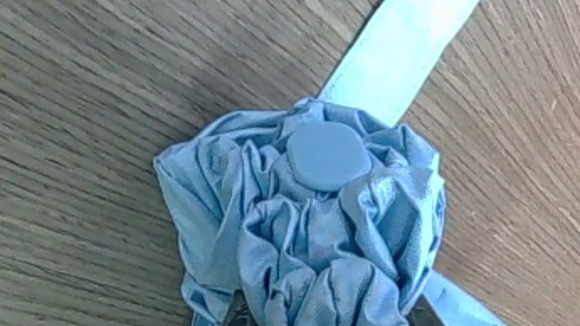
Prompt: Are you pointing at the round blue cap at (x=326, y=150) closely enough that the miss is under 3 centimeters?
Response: no

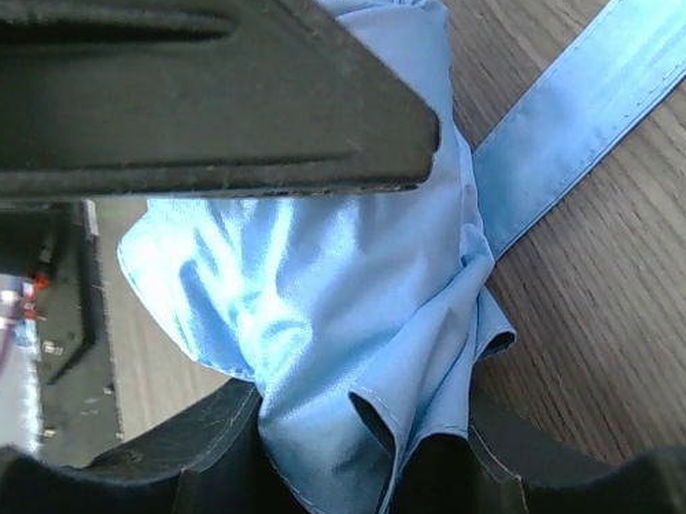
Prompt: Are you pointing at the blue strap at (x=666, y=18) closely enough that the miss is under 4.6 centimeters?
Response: no

